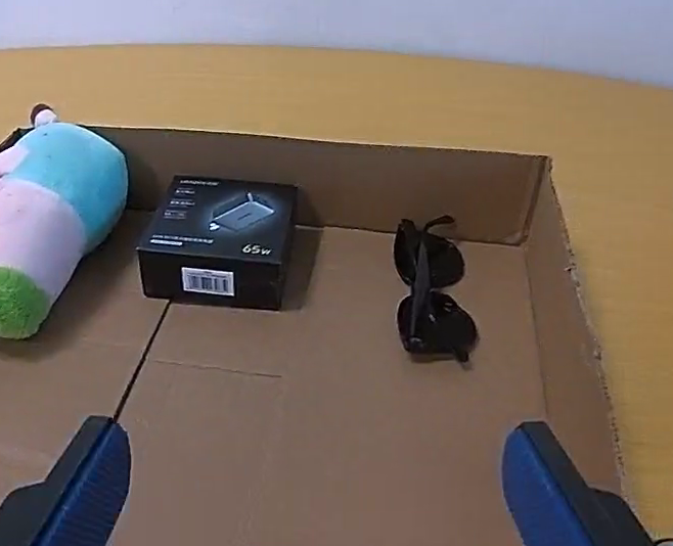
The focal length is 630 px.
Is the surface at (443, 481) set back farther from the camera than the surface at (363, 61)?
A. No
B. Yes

A

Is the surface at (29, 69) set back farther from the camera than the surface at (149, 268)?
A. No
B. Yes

B

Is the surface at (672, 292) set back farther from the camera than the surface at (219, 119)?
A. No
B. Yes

A

